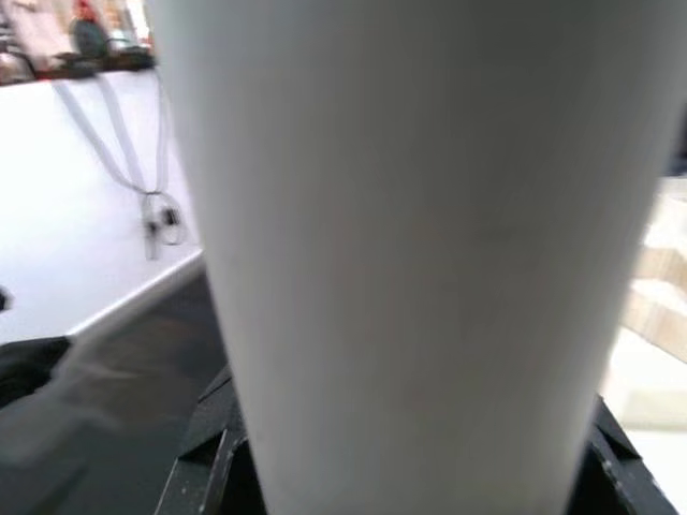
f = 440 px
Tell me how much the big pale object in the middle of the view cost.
The photo doesn't show what it cost, so I can't tell.
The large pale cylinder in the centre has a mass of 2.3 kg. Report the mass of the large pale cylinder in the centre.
The large pale cylinder has a mass of 2.3 kg.
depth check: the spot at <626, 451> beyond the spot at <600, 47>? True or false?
True.
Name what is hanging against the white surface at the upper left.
Looped cables
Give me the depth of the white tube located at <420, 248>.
It's about 4.4 centimeters away.
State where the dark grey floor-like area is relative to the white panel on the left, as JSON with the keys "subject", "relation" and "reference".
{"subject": "dark grey floor-like area", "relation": "below", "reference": "white panel"}
